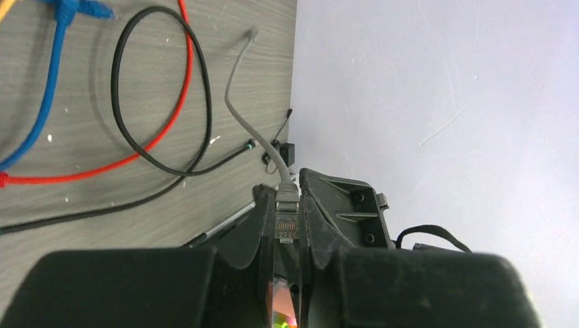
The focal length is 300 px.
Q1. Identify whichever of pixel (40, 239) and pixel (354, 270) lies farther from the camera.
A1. pixel (40, 239)

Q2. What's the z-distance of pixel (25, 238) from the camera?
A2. 260 millimeters

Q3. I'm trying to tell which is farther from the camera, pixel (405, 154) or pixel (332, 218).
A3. pixel (405, 154)

